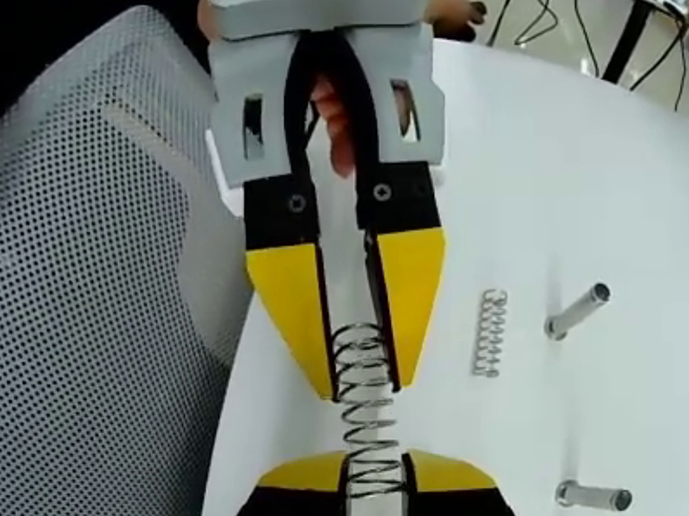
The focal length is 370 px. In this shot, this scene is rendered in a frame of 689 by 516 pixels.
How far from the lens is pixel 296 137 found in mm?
120

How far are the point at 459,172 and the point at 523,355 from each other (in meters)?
0.149

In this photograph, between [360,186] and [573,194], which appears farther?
[573,194]

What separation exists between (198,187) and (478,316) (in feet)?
0.648

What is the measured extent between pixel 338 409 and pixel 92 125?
0.206 m

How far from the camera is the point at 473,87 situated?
33.4 cm

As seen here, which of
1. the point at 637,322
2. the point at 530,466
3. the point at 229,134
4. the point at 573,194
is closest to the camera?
the point at 229,134

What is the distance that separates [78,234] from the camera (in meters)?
0.151

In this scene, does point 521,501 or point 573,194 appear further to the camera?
point 573,194

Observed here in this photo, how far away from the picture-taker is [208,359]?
22.8cm

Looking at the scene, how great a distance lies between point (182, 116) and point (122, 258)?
0.094 metres

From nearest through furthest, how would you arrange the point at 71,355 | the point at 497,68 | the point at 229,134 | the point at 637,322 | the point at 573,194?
the point at 229,134
the point at 71,355
the point at 637,322
the point at 573,194
the point at 497,68

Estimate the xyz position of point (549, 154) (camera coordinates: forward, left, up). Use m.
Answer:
(0.283, -0.180, 0.097)

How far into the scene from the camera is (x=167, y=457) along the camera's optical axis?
18.6cm

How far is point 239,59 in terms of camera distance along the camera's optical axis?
0.113 metres

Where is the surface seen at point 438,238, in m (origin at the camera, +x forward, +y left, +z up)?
(0.110, -0.029, 0.006)

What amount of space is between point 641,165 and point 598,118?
7.2cm

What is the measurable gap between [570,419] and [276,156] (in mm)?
212

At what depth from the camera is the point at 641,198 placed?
0.257 m

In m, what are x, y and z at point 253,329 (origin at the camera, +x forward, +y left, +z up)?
(0.222, 0.057, -0.044)

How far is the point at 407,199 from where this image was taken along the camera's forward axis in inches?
4.43

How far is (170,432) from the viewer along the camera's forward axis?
0.632 ft

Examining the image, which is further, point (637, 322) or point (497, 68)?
point (497, 68)
